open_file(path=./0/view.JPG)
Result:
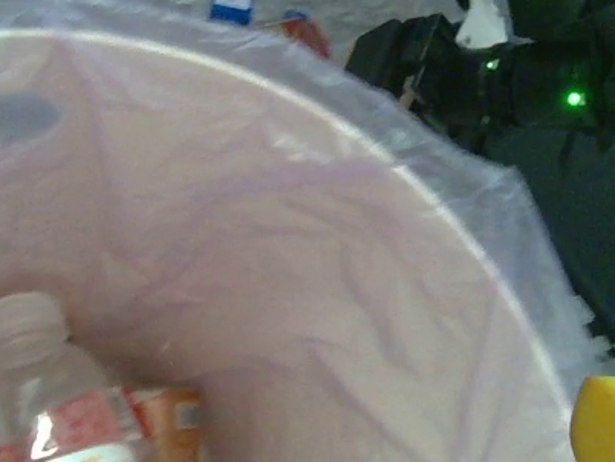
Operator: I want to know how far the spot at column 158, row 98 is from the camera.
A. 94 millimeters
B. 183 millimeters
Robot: B
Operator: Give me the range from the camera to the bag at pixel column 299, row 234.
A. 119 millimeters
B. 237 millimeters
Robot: B
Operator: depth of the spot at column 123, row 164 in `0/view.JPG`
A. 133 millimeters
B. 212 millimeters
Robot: B
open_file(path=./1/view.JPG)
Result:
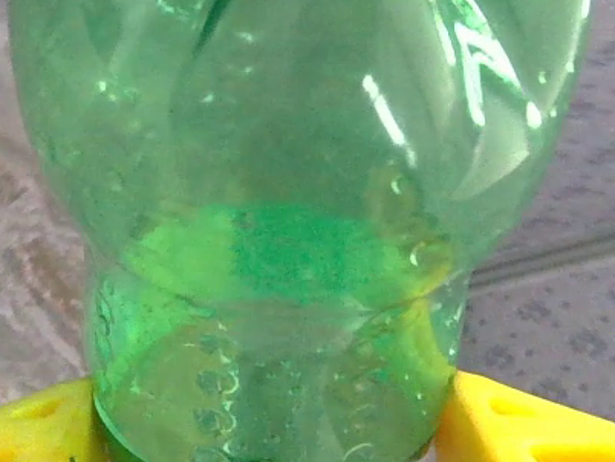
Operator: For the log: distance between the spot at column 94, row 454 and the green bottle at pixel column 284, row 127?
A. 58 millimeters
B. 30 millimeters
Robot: A
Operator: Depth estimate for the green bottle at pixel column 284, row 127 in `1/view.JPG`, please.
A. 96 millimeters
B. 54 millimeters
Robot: B
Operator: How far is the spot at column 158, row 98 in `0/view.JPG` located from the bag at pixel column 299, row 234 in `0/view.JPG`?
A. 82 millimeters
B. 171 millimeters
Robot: A
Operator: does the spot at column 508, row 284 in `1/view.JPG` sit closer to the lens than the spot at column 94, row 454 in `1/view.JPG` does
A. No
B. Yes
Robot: A
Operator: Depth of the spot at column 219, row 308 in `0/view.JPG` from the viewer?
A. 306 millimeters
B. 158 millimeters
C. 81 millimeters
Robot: A
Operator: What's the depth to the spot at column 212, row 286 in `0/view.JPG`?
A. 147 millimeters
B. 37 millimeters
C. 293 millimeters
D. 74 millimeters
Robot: C
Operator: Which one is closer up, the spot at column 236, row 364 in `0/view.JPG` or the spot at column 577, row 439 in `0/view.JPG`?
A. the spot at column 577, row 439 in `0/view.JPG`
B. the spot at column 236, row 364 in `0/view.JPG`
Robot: A
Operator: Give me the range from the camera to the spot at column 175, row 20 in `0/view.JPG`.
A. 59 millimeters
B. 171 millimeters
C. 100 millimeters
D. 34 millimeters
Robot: B
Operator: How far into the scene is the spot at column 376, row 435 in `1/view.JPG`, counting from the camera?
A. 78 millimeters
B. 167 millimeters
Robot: A
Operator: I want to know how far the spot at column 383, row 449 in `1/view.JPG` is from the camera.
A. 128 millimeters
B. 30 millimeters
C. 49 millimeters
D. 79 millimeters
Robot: D
